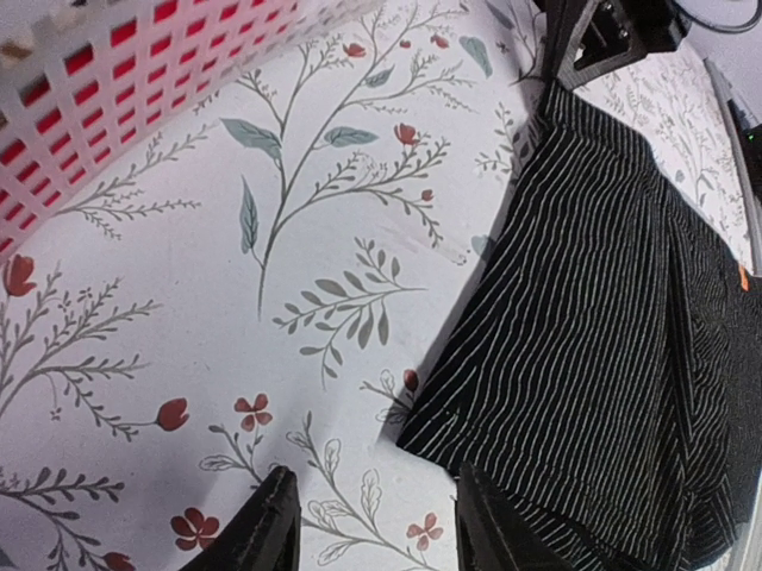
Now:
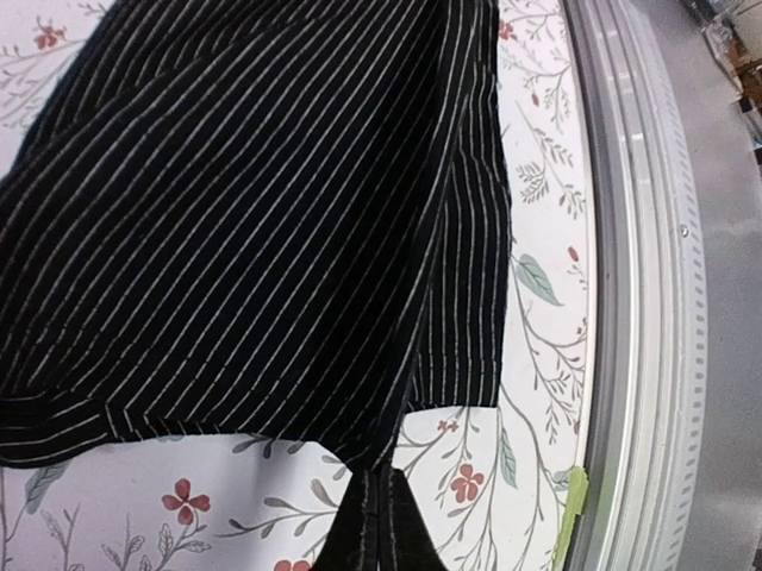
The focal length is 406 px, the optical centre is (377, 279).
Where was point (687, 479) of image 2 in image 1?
out of view
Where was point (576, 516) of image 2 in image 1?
out of view
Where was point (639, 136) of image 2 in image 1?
out of view
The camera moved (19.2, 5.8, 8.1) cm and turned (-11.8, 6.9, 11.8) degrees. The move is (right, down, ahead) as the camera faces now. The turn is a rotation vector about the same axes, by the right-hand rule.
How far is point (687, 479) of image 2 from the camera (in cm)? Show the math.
In image 1: out of view, so can't triangulate
Estimated depth ≈ 21.8 cm
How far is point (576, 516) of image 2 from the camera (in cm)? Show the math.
In image 1: out of view, so can't triangulate
Estimated depth ≈ 19.2 cm
